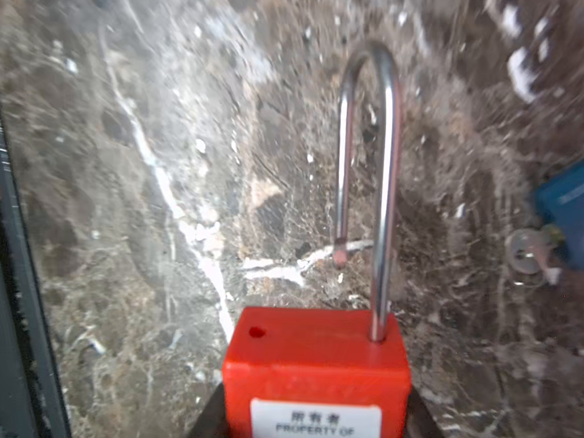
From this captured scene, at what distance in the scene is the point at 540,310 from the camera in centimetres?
16.3

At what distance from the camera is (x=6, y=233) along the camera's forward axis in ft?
0.640

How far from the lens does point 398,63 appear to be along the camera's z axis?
0.500 ft

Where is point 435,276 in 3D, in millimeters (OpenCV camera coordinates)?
(68, 25, 166)

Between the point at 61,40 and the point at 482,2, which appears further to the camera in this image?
the point at 61,40

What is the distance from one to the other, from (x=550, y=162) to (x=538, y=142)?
0.010 m

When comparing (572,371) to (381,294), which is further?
(572,371)

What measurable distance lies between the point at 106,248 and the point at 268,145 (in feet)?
0.317

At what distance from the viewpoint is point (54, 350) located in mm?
201

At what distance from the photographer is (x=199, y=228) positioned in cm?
17.8

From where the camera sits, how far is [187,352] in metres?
0.191

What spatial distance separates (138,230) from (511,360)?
0.191 m

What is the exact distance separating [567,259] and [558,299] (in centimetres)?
2.3

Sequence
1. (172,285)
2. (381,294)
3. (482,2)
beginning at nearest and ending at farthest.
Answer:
1. (381,294)
2. (482,2)
3. (172,285)

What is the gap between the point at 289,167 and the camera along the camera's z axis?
0.548 feet

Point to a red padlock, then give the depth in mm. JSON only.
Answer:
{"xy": [315, 364], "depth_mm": 74}

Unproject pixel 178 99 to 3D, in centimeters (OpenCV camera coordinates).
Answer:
(-5.3, -5.3, 16.9)

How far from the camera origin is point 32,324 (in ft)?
0.658
